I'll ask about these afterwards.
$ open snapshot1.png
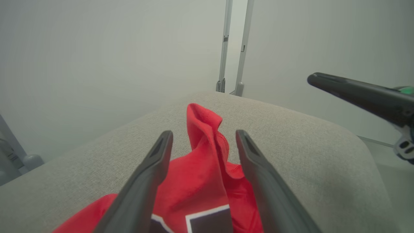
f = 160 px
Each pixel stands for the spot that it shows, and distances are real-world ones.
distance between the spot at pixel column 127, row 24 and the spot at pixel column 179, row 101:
319 millimetres
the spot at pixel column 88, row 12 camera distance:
424 millimetres
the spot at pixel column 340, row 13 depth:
622 millimetres
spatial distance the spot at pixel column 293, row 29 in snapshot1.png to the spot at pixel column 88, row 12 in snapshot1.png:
814 millimetres
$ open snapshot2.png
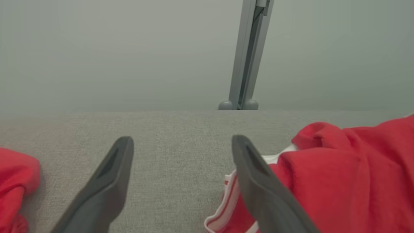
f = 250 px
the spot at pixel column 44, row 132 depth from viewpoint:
328 millimetres
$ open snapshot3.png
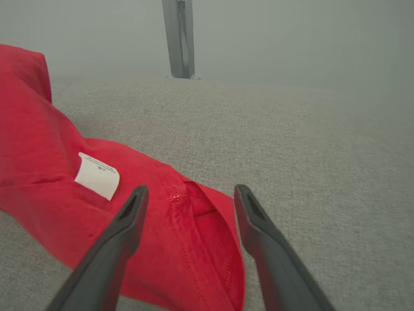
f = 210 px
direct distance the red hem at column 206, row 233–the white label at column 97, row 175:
80 millimetres
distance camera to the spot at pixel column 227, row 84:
341 millimetres
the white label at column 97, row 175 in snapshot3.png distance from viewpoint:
119 millimetres
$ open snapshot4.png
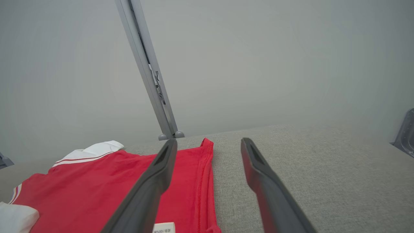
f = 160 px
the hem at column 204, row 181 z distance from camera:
225 millimetres
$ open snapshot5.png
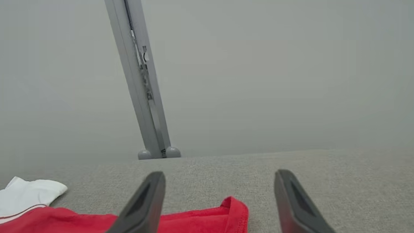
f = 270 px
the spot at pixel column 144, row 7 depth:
628 millimetres
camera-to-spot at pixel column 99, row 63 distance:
677 millimetres
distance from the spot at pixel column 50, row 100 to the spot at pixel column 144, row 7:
344 millimetres
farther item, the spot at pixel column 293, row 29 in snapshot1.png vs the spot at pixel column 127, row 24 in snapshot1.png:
the spot at pixel column 293, row 29 in snapshot1.png
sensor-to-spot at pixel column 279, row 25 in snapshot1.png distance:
760 millimetres
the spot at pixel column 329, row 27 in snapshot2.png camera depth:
650 millimetres
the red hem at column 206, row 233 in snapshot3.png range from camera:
143 millimetres
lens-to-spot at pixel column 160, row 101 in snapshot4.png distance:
659 millimetres
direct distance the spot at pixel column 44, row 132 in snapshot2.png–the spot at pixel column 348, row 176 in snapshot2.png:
359 millimetres
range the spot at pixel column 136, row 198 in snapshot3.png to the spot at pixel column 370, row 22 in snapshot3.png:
616 millimetres
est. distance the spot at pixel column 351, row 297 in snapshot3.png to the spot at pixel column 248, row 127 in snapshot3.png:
169 millimetres
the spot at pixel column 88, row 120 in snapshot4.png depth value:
702 millimetres
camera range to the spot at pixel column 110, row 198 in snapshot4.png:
241 millimetres
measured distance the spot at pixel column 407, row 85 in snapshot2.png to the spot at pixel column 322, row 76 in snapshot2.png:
267 millimetres
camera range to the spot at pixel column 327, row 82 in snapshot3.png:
579 millimetres
